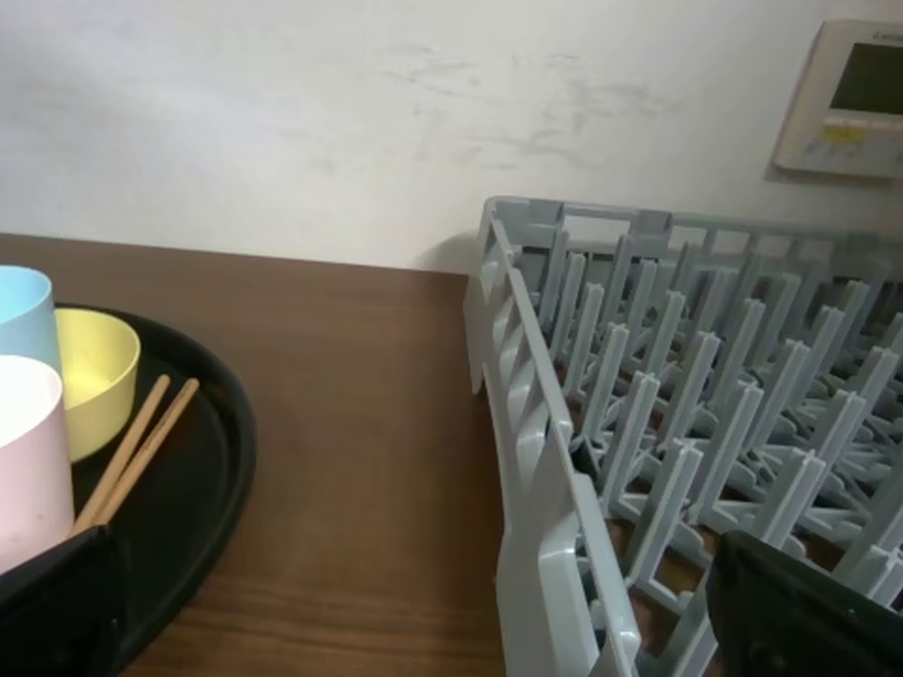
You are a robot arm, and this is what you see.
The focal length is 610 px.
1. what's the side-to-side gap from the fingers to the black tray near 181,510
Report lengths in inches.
Around 4.9 inches left.
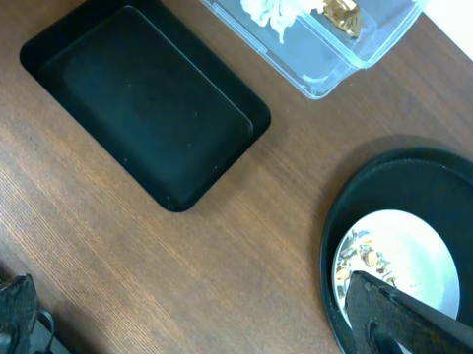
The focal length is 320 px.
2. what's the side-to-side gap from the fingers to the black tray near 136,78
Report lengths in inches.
Around 3.1 inches left.
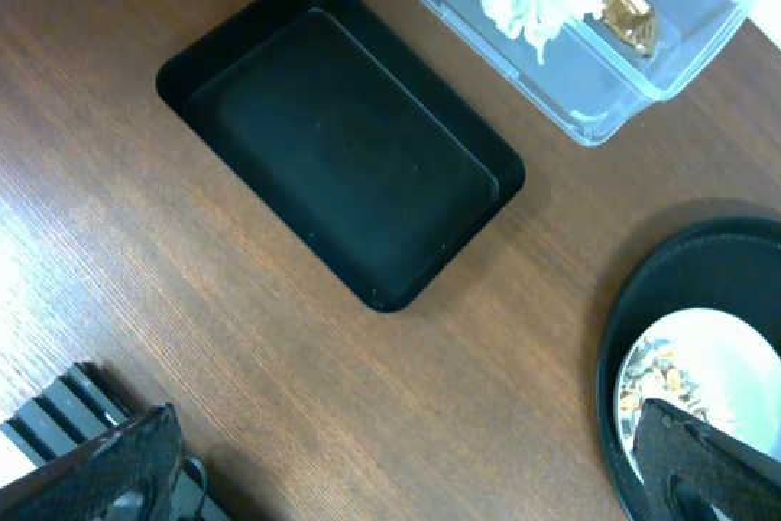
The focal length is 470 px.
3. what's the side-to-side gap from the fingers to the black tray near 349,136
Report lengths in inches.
Around 2.3 inches left.
